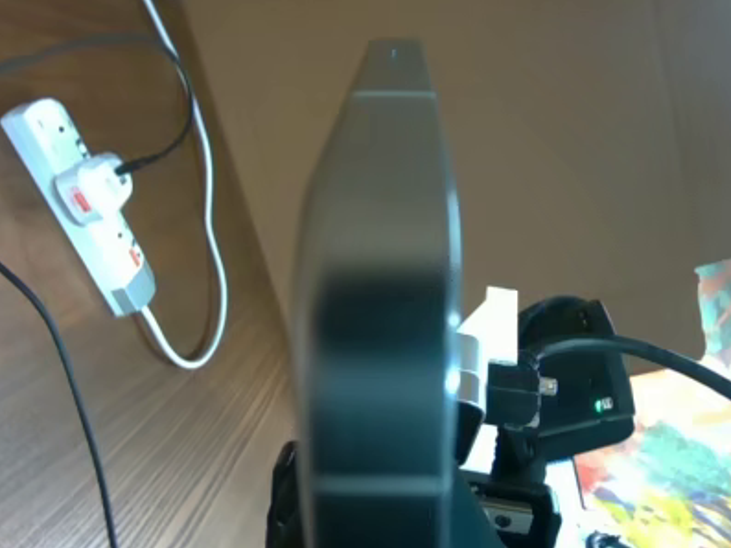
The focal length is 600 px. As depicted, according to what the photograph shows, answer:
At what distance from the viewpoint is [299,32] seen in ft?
2.758

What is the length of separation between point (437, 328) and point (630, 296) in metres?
0.912

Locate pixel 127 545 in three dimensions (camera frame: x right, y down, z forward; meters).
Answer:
(-0.204, 0.235, 0.527)

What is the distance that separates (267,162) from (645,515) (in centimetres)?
227.6

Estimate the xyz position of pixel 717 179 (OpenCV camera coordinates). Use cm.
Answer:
(49.4, -13.3, 80.7)

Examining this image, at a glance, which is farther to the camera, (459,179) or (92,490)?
(459,179)

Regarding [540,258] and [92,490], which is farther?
[540,258]

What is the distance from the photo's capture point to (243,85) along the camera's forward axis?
87.7 cm

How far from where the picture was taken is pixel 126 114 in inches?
26.28

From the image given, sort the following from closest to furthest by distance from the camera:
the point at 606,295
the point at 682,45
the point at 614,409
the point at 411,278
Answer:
the point at 411,278
the point at 614,409
the point at 682,45
the point at 606,295

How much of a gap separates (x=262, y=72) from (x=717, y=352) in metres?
2.103

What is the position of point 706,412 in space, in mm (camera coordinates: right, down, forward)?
(1319, 538, 2230)

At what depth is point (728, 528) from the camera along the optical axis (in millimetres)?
2330

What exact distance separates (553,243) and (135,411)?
596mm

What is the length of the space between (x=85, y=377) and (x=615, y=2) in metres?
0.759

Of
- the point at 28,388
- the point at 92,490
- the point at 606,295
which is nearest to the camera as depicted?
the point at 28,388

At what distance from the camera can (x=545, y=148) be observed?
82.7 cm

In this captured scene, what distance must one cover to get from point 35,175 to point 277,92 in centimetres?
43.0

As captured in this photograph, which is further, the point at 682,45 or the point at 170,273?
the point at 682,45

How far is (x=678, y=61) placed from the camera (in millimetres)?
768

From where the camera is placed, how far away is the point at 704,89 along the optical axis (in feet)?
2.536

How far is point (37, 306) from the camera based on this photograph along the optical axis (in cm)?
48.6

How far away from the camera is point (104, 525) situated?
506mm
